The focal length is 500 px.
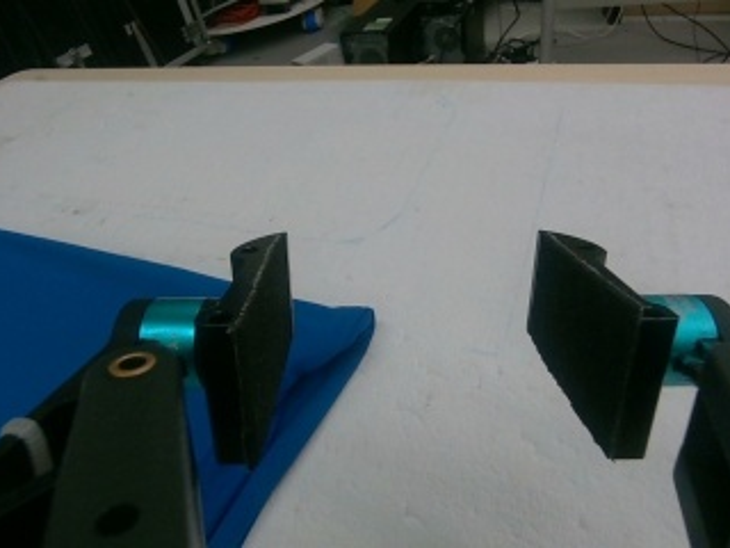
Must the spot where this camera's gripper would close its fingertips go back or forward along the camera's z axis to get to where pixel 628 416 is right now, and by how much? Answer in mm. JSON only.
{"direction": "back", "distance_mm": 32}

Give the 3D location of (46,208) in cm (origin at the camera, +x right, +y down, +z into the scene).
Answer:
(-23.0, -4.7, 35.5)

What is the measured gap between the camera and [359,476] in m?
0.17

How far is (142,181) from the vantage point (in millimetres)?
360

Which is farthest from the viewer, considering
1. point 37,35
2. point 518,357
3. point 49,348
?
point 37,35

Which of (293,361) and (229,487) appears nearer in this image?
(229,487)

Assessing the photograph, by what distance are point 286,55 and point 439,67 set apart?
211.0 cm

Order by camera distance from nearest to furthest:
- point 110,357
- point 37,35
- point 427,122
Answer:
point 110,357 → point 427,122 → point 37,35

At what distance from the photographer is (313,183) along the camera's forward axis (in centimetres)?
31.6

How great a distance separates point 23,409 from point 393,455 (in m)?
0.17

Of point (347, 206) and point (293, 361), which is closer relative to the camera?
point (293, 361)

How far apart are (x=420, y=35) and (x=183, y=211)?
1.53 metres

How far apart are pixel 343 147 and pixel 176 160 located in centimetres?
13.0

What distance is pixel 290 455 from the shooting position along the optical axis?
6.99 inches

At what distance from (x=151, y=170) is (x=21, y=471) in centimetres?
34.4

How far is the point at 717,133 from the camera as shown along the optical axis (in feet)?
0.93

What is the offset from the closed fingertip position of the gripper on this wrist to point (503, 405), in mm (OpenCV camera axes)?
(43, 42, 71)

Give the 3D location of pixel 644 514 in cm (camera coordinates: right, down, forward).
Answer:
(8.5, 7.3, 15.0)

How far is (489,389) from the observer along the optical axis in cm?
18.9

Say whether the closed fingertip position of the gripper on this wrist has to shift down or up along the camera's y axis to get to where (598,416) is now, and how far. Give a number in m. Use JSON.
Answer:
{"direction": "down", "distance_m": 0.018}

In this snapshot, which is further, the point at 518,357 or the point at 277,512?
the point at 518,357

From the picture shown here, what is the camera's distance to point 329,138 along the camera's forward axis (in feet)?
1.17

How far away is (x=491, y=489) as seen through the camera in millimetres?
162

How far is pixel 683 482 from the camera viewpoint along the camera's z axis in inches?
2.91

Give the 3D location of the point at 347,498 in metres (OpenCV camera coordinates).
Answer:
(-0.006, 0.076, 0.168)

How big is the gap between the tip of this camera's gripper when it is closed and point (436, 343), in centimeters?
10.1

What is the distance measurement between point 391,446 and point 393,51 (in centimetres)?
155.7
